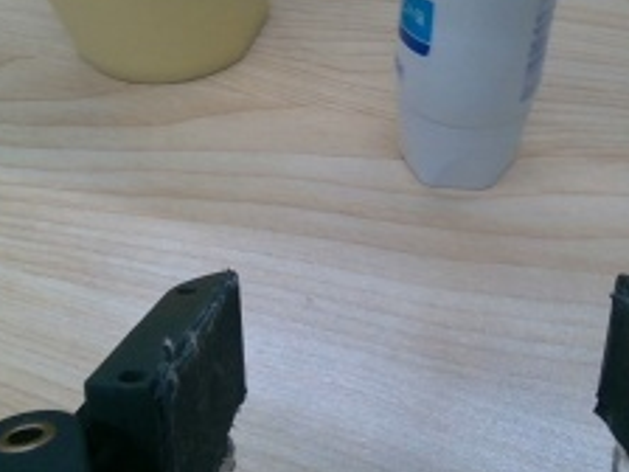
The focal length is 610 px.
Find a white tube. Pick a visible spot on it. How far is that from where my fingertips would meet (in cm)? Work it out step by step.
Where the fingertips would meet: at (420, 330), depth ≈ 11.2 cm
White tube: at (478, 1), depth ≈ 12.9 cm
Ahead = object depth - fingertip depth = 12.9 - 11.2 = 1.7 cm
Right of the fingertips ≈ 1.4 cm
Down from the fingertips ≈ -6.9 cm
Total distance = √(ahead² + right² + down²) = √(1.7² + 1.4² + (-6.9)²) = 7.2 cm
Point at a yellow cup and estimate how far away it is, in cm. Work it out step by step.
Pixel: (161, 15)
Edges: (63, 19), (262, 19)
Size in the image = 262 - 63 = 199 px
Real size ≈ 6.5 cm
Distance from the camera = focal length · real size / size in the image = 610 · 6.5 / 199 = 19.9 cm
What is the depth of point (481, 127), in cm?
15.7
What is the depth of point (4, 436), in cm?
6.5
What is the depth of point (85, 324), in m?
0.157
